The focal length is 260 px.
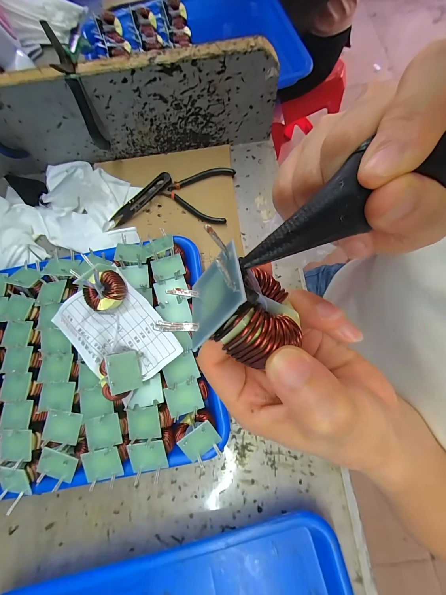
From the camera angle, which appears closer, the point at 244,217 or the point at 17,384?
the point at 17,384

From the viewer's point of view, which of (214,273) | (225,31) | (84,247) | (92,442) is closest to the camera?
(214,273)

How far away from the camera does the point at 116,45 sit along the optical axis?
424 millimetres

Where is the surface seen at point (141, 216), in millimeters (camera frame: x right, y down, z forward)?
(-114, -114, 368)

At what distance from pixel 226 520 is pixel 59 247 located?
389 millimetres

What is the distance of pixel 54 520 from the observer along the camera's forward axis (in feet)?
0.907

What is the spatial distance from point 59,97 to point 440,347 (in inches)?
17.13

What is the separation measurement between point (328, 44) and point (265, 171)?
489 mm

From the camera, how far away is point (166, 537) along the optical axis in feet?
0.880

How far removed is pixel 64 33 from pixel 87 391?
61.2 centimetres

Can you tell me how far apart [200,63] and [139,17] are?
274 mm

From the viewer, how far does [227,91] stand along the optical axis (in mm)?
319

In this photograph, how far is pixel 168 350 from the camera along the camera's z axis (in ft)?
0.851

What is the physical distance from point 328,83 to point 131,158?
0.671 metres

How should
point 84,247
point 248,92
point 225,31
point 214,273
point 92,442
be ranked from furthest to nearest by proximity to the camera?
point 225,31, point 84,247, point 248,92, point 92,442, point 214,273

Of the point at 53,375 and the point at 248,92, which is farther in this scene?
the point at 248,92

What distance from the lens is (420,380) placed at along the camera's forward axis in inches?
6.80

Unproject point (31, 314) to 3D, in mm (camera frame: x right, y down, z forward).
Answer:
(-220, 20, 301)

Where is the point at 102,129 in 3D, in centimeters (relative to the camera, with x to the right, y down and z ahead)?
(-15.8, -22.0, 34.3)

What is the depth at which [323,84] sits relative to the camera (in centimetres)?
71.9

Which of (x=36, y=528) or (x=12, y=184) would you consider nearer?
(x=36, y=528)

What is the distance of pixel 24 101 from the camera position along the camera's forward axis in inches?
11.76

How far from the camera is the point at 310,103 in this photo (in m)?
0.744
